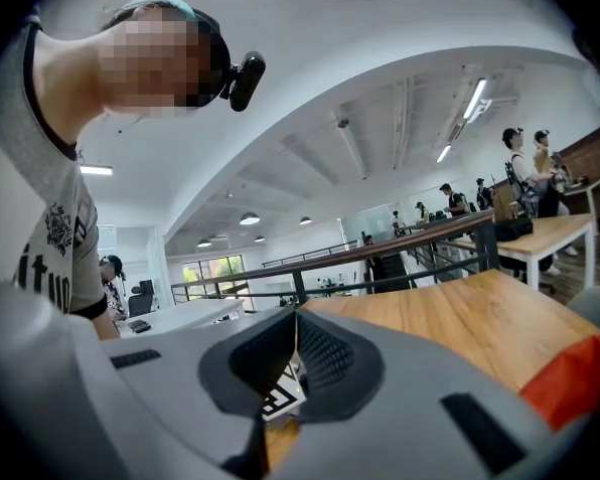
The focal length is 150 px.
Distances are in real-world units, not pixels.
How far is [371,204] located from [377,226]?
0.85 meters

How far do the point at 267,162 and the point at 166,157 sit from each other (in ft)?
7.51

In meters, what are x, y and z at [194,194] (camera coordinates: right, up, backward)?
(-1.469, 0.626, -1.826)

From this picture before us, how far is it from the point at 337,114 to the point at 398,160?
3.06m

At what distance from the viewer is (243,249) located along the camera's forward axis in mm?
6330

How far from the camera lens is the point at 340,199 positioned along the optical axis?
5775 millimetres

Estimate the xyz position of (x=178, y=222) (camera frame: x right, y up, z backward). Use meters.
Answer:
(-2.274, 0.308, -2.400)

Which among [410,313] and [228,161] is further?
[228,161]

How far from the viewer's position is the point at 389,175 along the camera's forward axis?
4954 millimetres

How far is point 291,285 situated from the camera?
6784 millimetres

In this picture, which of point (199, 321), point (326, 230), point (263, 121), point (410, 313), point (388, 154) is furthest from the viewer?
point (326, 230)

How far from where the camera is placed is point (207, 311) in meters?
1.09

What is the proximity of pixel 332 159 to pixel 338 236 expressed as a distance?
2.87m

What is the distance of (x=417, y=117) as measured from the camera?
7.873 feet

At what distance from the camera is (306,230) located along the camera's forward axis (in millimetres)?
6277

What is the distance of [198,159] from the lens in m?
1.78

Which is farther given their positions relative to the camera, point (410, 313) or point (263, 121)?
point (263, 121)

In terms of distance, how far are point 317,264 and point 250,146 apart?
3.968 ft

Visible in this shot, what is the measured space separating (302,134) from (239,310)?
133.55 inches

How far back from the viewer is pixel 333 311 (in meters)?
0.66

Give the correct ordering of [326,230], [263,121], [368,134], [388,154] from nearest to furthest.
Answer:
[263,121]
[368,134]
[388,154]
[326,230]

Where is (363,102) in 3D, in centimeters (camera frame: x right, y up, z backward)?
(122.3, 260.8, -214.8)
